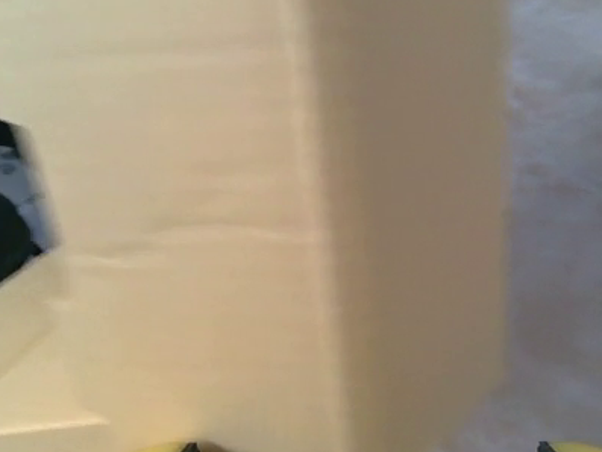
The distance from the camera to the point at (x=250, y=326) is 8.5 centimetres.
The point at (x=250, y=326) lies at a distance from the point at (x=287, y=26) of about 4.0 centimetres.
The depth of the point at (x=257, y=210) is 7.8 centimetres.
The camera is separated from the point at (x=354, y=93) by 7.4 centimetres.
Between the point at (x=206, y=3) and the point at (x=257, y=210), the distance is 2.5 centimetres.
